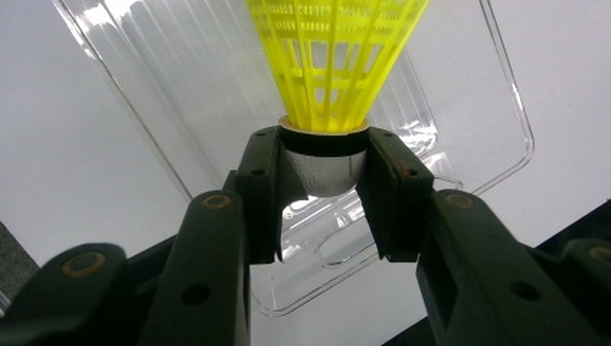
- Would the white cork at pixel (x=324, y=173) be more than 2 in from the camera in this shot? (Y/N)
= Y
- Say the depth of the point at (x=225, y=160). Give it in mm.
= 200
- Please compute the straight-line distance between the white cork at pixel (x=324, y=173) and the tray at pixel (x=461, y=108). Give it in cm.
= 17.8
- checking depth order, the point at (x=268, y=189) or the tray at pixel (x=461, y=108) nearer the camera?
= point at (x=268, y=189)
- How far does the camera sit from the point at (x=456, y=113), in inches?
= 9.0
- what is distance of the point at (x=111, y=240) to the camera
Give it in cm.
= 19.4
